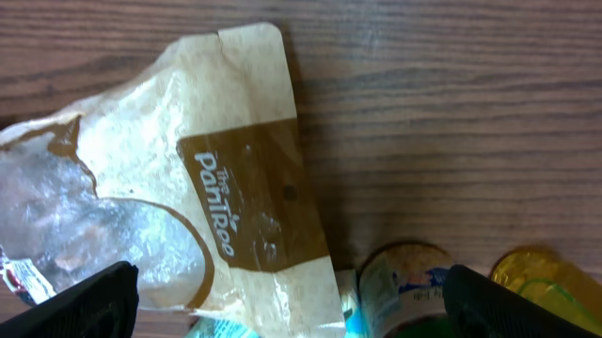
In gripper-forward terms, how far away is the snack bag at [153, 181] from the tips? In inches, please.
Something like 2.5 in.
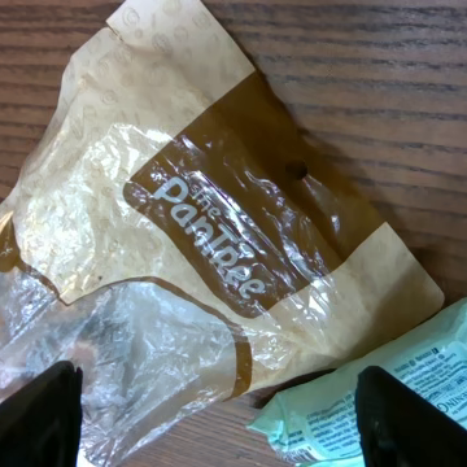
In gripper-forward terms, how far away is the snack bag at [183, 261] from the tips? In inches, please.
Something like 2.5 in.
